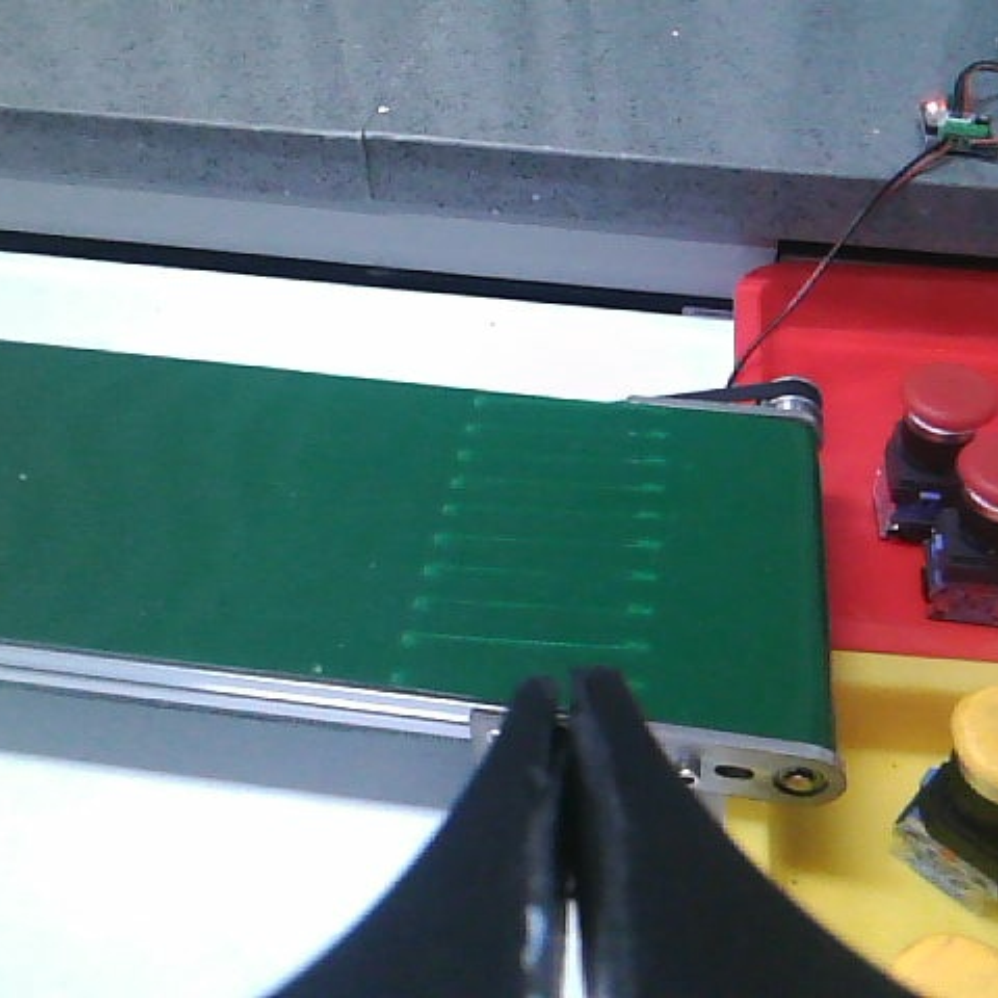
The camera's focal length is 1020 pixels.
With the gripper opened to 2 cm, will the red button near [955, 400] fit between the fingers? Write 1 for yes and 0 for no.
0

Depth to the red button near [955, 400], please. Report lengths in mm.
Depth: 408 mm.

